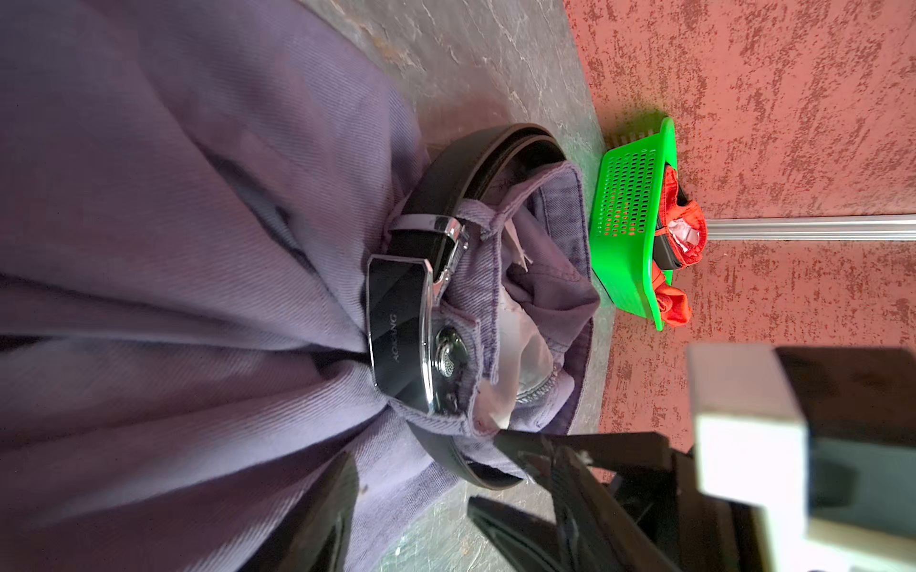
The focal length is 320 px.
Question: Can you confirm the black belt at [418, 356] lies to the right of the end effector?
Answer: nope

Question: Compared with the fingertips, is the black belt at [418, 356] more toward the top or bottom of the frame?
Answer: top

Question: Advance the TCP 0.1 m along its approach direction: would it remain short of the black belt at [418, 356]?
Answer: nope

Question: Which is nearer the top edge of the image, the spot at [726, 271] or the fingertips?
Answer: the spot at [726, 271]

